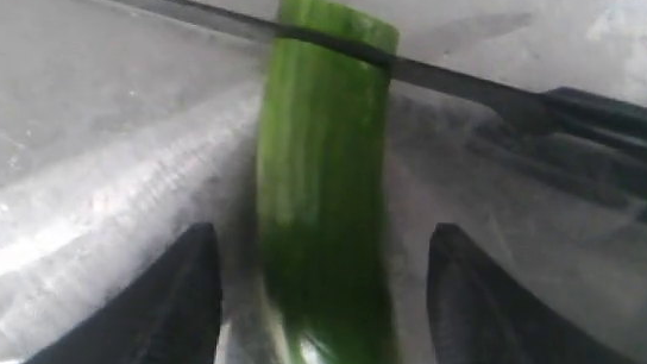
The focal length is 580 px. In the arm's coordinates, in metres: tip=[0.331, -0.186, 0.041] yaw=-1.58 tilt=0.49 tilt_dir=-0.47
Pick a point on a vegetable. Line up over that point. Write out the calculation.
Vegetable: at (326, 245)
Going straight down, the gripper lands at: (326, 266)
Gap right in the image ≈ -0.003 m
Gap up in the image ≈ 0.006 m
Image right, in the arm's axes = (cos(yaw), sin(yaw)) = (cos(-1.58), sin(-1.58)) = (-0.009, -1.000)
Image up, in the arm's axes = (-sin(yaw), cos(yaw)) = (1.000, -0.009)
Move = gap right * image right + gap up * image up = -0.003 * (-0.009, -1.000) + 0.006 * (1.000, -0.009) = (0.006, 0.003) m
Goal = tip + move = (0.331, -0.186) + (0.006, 0.003) = (0.337, -0.183) m
Length of the move = sqrt(0.006^2 + 0.003^2) = 0.007 m
Lined up before moving (within 0.02 m)? 0.007 < 0.02, so yes
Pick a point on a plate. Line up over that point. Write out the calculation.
Plate: at (82, 149)
Going straight down, the gripper lands at: (326, 266)
Gap right in the image ≈ -0.048 m
Gap up in the image ≈ 0.024 m
Image right, in the arm's axes = (cos(yaw), sin(yaw)) = (cos(-1.58), sin(-1.58)) = (-0.009, -1.000)
Image up, in the arm's axes = (-sin(yaw), cos(yaw)) = (1.000, -0.009)
Move = gap right * image right + gap up * image up = -0.048 * (-0.009, -1.000) + 0.024 * (1.000, -0.009) = (0.024, 0.048) m
Goal = tip + move = (0.331, -0.186) + (0.024, 0.048) = (0.355, -0.138) m
Length of the move = sqrt(0.024^2 + 0.048^2) = 0.054 m
Lined up before moving (within 0.02 m)? 0.054 >= 0.02, so no
